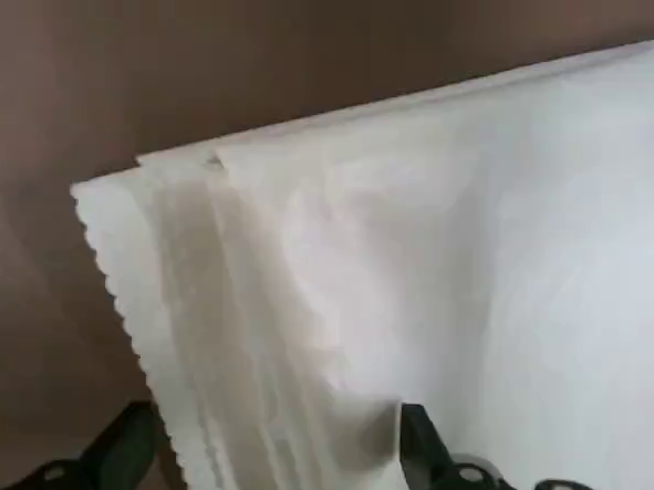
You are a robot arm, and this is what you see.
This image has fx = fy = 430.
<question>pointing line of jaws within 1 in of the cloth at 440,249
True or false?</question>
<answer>false</answer>
